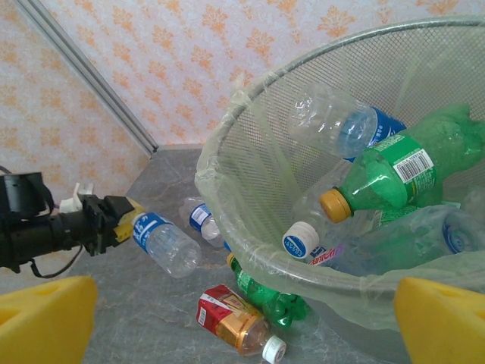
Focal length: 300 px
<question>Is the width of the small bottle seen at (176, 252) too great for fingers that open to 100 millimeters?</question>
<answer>No</answer>
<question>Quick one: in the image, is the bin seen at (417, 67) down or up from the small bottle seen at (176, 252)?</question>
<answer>Up</answer>
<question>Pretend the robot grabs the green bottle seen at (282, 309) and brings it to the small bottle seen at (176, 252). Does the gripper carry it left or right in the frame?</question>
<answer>Left</answer>
